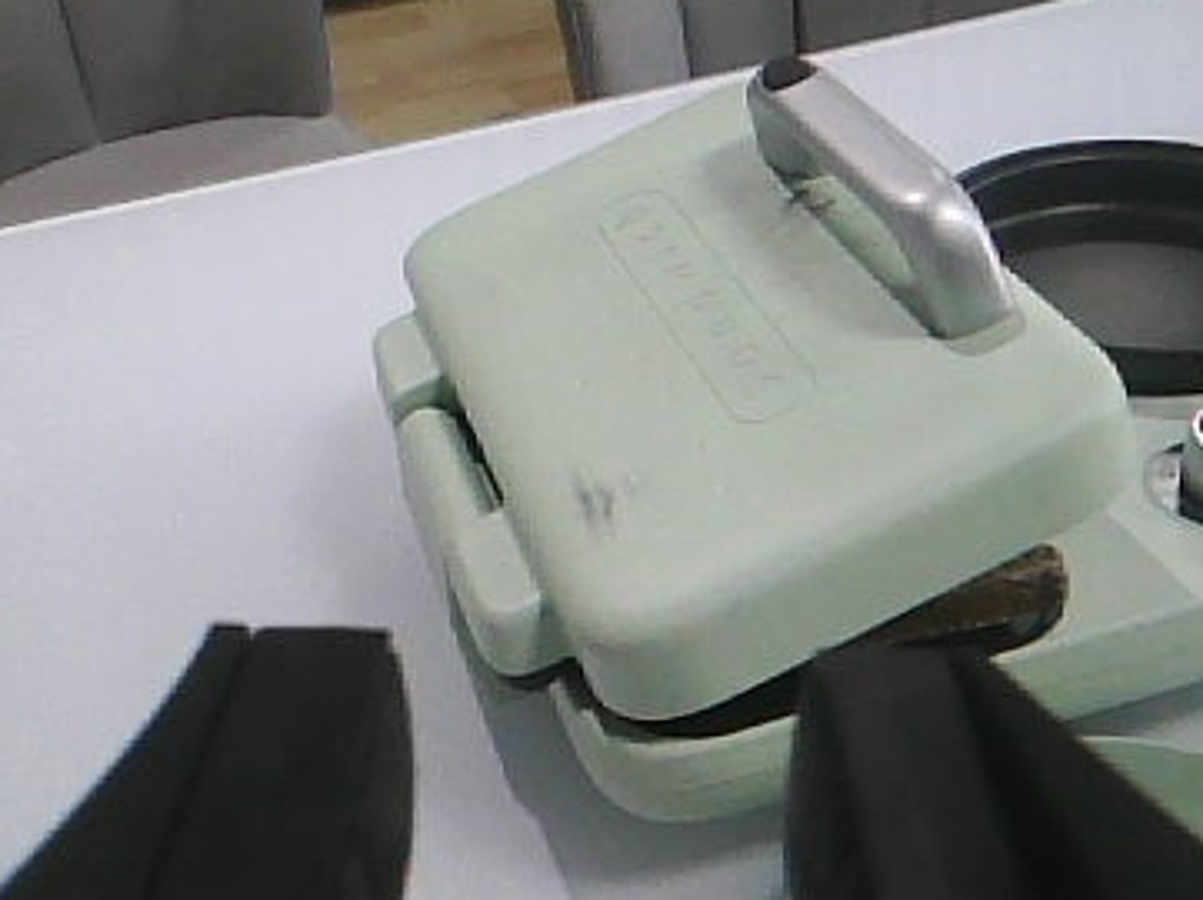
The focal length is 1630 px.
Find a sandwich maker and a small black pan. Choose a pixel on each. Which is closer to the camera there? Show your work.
Sandwich maker: pixel (754, 391), depth ≈ 46.7 cm
Small black pan: pixel (1198, 258), depth ≈ 63.3 cm
Depths: 46.7 < 63.3
Closer: sandwich maker
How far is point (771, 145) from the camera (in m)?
0.549
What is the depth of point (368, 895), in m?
0.095
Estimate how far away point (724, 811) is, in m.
0.448
